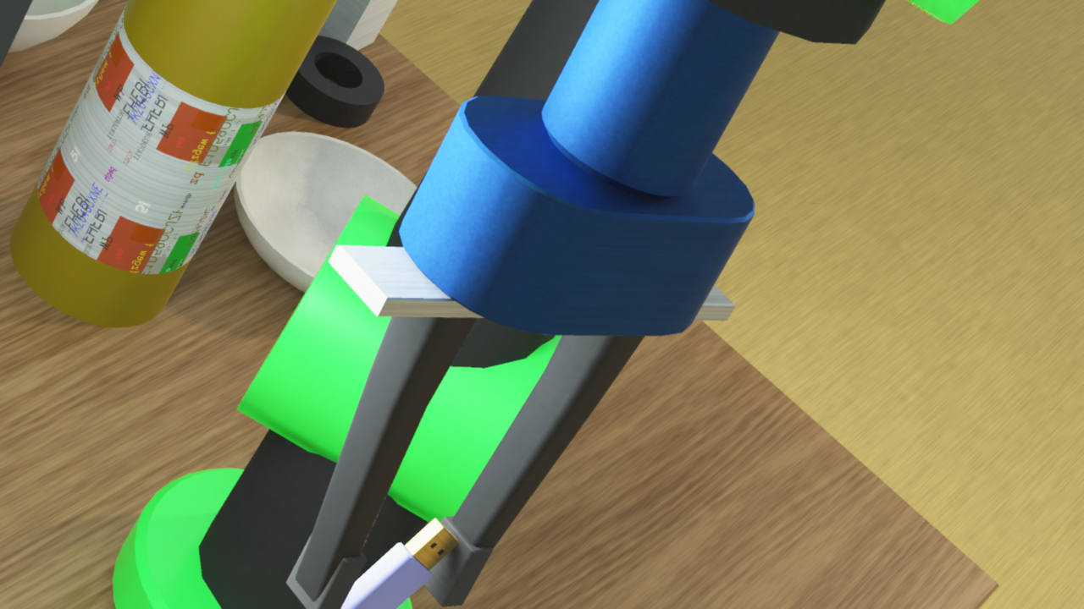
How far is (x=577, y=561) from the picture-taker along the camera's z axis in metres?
1.421

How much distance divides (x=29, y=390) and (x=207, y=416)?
96 mm

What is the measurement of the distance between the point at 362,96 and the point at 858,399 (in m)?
1.333

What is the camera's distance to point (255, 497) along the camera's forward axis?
1.193 meters

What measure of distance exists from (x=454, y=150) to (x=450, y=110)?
1001 mm

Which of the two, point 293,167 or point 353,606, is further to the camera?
point 293,167

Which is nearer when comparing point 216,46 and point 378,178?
point 216,46

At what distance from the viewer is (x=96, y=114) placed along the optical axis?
51.55 inches

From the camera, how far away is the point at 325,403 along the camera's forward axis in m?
1.123

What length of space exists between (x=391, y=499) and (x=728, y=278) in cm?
174.6

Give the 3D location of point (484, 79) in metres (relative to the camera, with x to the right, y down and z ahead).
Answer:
(-0.023, -0.092, 1.100)

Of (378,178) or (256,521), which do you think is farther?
(378,178)

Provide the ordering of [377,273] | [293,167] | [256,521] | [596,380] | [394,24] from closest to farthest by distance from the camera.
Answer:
[377,273] → [596,380] → [256,521] → [293,167] → [394,24]

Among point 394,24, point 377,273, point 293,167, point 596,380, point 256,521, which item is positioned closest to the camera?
point 377,273

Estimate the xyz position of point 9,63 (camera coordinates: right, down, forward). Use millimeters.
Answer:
(-296, -134, 1491)

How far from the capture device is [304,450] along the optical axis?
116.6 centimetres

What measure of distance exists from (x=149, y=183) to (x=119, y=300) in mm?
79

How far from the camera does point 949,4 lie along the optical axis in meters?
0.638

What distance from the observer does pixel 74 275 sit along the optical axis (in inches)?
53.17

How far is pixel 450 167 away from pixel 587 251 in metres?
0.041

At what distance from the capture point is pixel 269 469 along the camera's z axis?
1.184 meters

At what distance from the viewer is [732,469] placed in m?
1.546

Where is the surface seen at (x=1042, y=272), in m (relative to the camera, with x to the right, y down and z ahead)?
(0.604, -0.038, 3.232)
